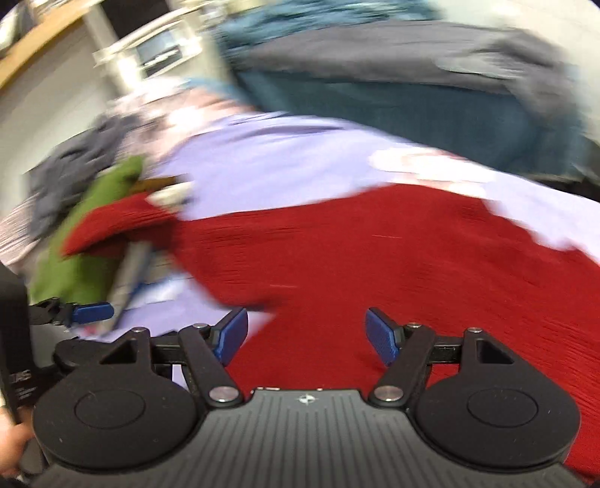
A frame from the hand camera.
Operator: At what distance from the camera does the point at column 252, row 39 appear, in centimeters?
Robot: Around 109.0 centimeters.
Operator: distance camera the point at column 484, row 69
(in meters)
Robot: Roughly 0.479 meters from the viewpoint.
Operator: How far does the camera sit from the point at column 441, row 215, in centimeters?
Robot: Estimated at 30.4 centimeters.
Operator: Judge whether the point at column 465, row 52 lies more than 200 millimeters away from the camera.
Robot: yes
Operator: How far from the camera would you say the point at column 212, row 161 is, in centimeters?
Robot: Roughly 51.0 centimeters.
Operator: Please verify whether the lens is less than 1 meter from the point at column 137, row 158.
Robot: yes
